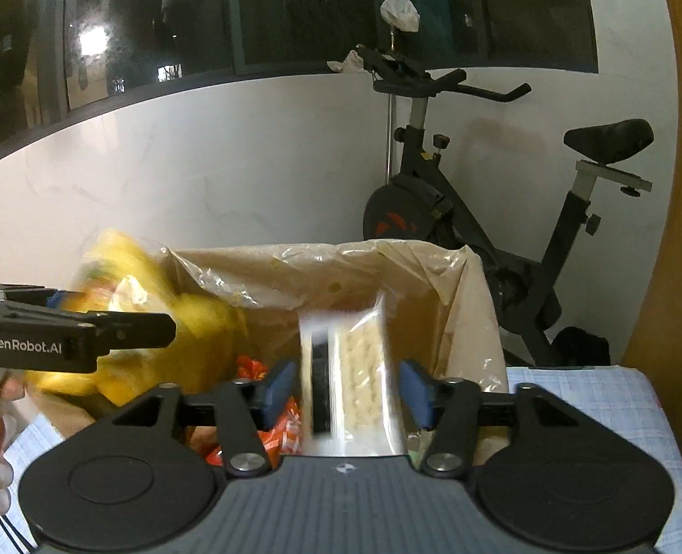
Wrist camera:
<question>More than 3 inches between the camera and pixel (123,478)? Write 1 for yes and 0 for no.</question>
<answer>0</answer>
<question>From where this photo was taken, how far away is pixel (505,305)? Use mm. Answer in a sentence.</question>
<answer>Pixel (505,305) sits 933 millimeters from the camera.</answer>
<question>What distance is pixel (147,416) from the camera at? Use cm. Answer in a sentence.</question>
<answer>Pixel (147,416) has a depth from the camera of 7.2 centimeters.</answer>
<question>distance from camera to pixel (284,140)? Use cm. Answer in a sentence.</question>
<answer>The camera is separated from pixel (284,140) by 116.6 centimeters.</answer>
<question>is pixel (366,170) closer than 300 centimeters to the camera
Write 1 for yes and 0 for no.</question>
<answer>1</answer>
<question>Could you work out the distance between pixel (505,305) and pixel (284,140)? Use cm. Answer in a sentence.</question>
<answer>From pixel (505,305) to pixel (284,140) it is 95.1 centimeters.</answer>
